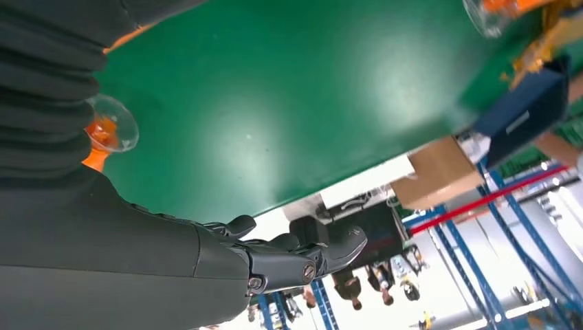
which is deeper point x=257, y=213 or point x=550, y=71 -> point x=257, y=213
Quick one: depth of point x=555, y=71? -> 0.545 meters
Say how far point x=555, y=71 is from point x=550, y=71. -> 0.011 meters
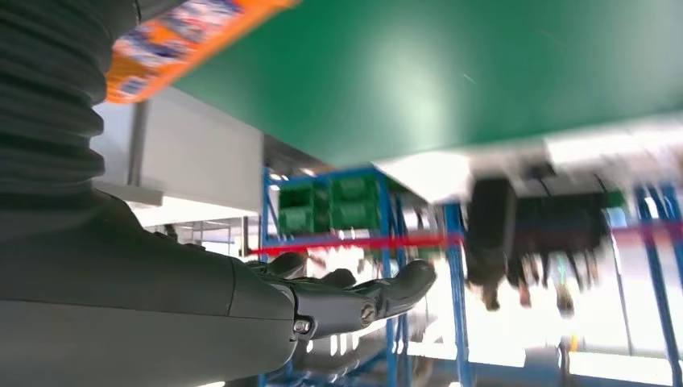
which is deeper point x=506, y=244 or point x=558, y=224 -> point x=558, y=224
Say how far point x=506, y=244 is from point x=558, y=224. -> 0.780 meters
